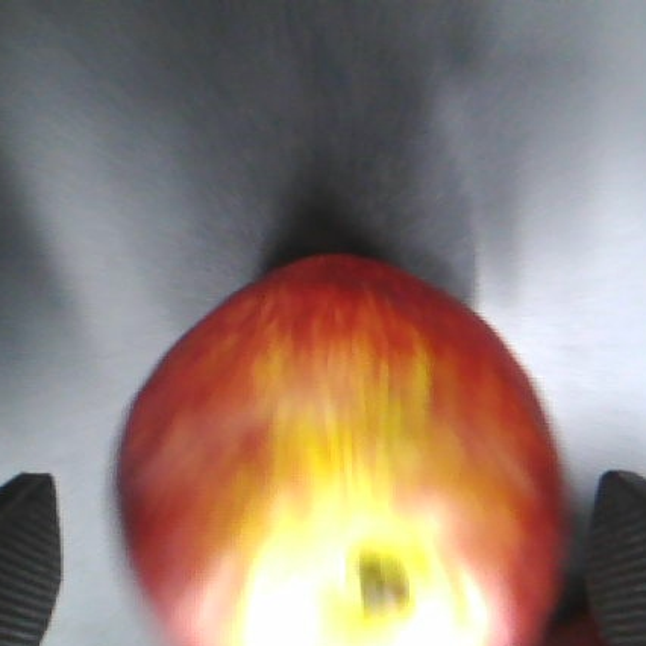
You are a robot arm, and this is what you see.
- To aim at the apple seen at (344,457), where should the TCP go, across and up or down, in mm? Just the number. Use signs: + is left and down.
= [-2, -23]
